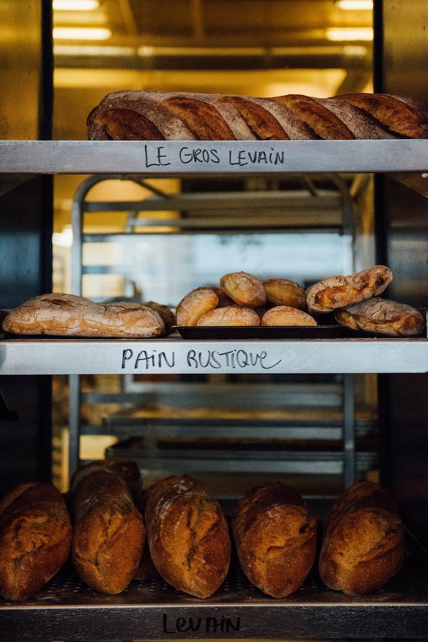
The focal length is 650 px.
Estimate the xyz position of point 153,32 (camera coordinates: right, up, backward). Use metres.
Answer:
(-0.20, 0.97, -2.18)

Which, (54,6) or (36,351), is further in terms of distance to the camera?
(54,6)

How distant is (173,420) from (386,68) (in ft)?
4.12

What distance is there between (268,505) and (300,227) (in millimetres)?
1073

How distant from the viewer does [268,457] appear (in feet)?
6.84

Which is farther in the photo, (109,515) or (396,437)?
(396,437)

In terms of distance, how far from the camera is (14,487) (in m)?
1.44

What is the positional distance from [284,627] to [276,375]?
1.10 m

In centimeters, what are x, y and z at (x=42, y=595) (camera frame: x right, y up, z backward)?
(-32, -52, -123)

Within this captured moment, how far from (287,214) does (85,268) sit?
0.75 m

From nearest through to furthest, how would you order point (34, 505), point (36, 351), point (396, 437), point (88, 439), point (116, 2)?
point (36, 351) < point (34, 505) < point (396, 437) < point (116, 2) < point (88, 439)

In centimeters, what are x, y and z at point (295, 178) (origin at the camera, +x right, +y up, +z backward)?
(30, 52, -238)

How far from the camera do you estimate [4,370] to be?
3.68 ft

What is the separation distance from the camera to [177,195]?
7.50ft

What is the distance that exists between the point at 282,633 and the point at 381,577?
0.72 feet

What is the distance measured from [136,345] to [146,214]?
4.55 feet

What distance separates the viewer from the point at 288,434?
6.66 feet

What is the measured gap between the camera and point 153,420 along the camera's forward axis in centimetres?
215

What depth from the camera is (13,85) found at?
151cm

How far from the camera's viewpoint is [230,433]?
208 centimetres

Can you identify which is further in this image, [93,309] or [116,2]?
[116,2]

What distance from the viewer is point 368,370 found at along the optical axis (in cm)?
111

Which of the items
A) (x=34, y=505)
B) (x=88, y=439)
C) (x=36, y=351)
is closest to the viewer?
(x=36, y=351)
